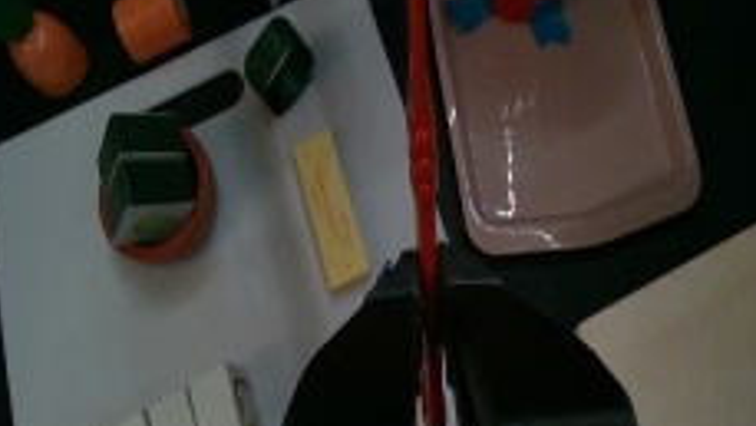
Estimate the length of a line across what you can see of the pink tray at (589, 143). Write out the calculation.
Real size ≈ 14.6 cm
Opposite edges: (439, 73), (660, 34)
Size in the image = √((660 - 439)² + (73 - 34)²) = 224 px
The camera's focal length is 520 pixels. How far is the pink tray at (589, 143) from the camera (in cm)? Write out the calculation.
Distance = focal length · real size / size in the image = 520 · 14.6 / 224 = 33.9 cm
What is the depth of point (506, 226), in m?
0.32
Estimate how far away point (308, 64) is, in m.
0.34
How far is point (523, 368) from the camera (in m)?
0.08
